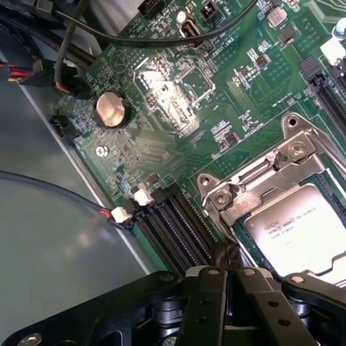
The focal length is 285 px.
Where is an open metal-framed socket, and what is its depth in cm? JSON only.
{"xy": [255, 175], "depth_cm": 14.5}
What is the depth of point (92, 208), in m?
0.171
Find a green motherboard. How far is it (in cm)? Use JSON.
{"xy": [167, 94], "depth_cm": 15.8}
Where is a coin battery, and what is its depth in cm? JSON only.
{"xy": [111, 109], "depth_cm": 16.5}
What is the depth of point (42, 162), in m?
0.162
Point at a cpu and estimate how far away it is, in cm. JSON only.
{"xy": [300, 227], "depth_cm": 14.1}
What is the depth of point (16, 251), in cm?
12.5
